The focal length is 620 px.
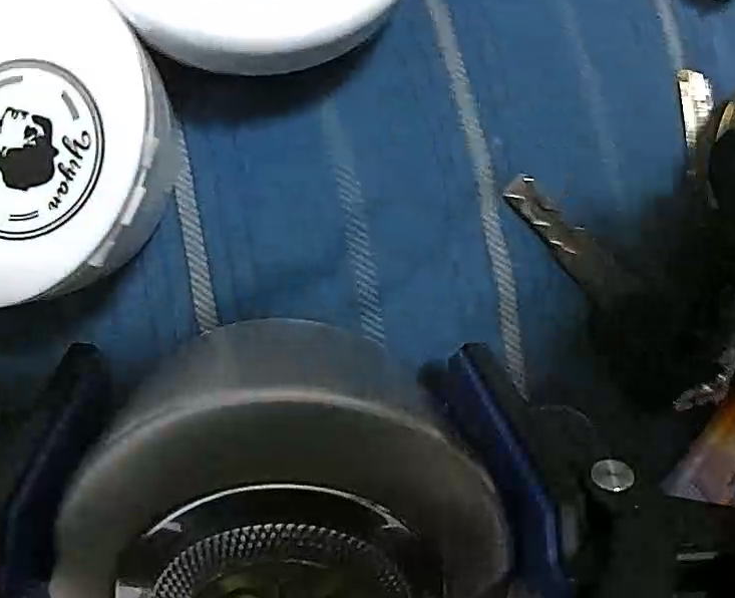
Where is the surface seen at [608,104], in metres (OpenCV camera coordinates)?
(0.063, -0.046, 0.143)

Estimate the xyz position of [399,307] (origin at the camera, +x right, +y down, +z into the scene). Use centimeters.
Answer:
(0.7, 0.2, 13.8)

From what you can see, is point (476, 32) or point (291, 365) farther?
point (476, 32)

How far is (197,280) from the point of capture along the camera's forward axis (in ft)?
0.429

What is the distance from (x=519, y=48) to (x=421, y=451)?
10.3 centimetres

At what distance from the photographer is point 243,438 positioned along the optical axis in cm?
7.6

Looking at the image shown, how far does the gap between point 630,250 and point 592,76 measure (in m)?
0.044

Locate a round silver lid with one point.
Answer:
(283,531)

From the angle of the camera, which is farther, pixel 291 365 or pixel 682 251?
pixel 682 251

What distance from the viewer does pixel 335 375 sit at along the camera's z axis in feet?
0.283

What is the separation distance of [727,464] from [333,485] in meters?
0.128

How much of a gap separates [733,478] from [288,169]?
0.148m

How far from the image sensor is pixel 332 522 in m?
0.077

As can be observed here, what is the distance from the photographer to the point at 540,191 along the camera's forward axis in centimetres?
14.1

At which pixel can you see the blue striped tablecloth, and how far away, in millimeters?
[353, 129], 133 millimeters

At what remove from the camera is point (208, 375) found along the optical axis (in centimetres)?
8.5

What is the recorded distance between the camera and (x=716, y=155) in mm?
116

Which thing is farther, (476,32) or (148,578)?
(476,32)

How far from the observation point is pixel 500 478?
90mm

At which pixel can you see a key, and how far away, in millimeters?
[564,230], 143 millimeters
